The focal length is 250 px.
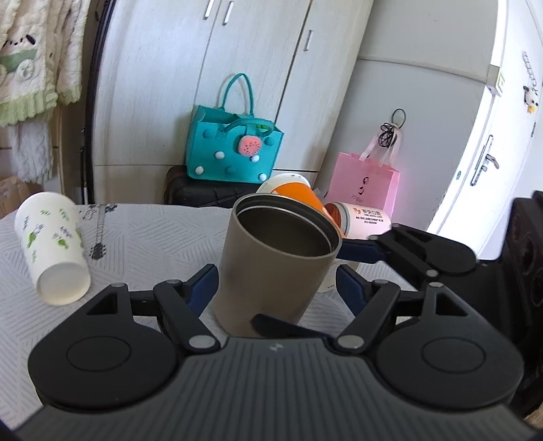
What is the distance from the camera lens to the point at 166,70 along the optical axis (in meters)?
0.671

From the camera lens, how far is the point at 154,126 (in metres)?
0.751

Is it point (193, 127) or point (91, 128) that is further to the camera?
point (193, 127)

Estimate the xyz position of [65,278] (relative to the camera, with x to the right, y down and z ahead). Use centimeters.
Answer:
(-15.5, 5.1, 13.4)

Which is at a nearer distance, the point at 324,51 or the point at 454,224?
the point at 454,224

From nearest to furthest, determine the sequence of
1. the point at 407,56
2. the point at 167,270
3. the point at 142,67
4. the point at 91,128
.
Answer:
1. the point at 167,270
2. the point at 91,128
3. the point at 142,67
4. the point at 407,56

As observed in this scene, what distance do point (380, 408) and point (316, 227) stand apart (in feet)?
0.495

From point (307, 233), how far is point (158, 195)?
0.844 metres

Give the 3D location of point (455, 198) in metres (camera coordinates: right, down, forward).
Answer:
(0.653, -0.037, 0.740)

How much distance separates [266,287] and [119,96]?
79.9 cm

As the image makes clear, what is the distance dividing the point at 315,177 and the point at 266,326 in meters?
1.190

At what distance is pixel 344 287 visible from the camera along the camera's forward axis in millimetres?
135

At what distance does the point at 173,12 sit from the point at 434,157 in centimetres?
99.3

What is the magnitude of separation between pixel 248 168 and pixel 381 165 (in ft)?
1.594

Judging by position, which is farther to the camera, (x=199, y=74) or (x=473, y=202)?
(x=473, y=202)

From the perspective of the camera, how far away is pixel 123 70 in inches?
23.39

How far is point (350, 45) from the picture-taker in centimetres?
94.2

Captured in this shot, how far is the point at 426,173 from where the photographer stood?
0.769 metres

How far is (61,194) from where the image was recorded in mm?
760

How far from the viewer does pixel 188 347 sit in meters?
0.055

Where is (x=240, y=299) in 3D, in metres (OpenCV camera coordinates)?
(-0.021, 0.057, 0.153)

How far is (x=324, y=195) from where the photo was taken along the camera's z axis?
1161 mm

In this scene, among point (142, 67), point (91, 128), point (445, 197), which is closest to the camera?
point (91, 128)
